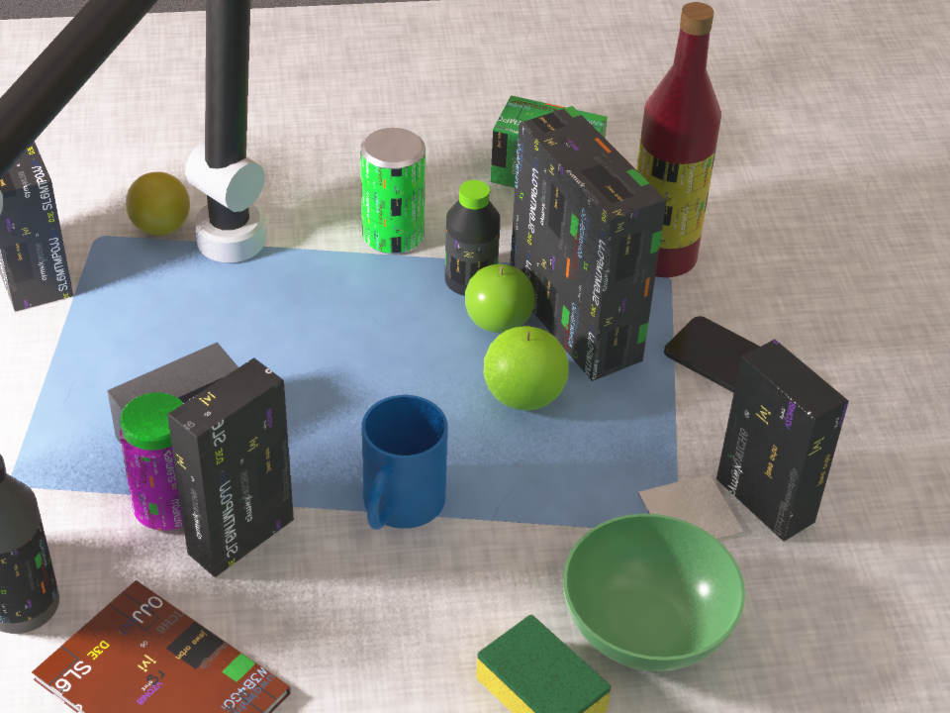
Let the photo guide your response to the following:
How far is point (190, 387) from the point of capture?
150.5 centimetres

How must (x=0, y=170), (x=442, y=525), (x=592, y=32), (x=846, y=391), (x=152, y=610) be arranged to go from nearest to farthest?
(x=0, y=170)
(x=152, y=610)
(x=442, y=525)
(x=846, y=391)
(x=592, y=32)

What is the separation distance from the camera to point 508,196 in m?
1.813

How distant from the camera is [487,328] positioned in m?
1.634

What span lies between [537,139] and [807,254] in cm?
37.7

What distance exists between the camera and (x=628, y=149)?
188.1cm

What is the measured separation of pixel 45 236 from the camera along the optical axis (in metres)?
1.611

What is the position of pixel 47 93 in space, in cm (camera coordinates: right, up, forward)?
(-34.0, 20.9, 131.4)

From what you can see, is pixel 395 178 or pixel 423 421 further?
pixel 395 178

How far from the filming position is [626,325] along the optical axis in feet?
5.196

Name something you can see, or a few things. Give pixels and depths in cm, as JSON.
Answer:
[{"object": "box", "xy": [586, 240], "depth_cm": 152.4}, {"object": "mug", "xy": [404, 478], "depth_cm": 142.9}]

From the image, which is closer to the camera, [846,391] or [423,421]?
[423,421]

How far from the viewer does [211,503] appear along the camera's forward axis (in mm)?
1367

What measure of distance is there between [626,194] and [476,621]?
40.6 centimetres

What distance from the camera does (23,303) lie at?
1655 mm

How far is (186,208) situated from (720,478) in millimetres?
626

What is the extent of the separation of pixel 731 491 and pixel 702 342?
19.1cm

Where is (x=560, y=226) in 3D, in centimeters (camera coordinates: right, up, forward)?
(8.1, 12.3, 156.1)
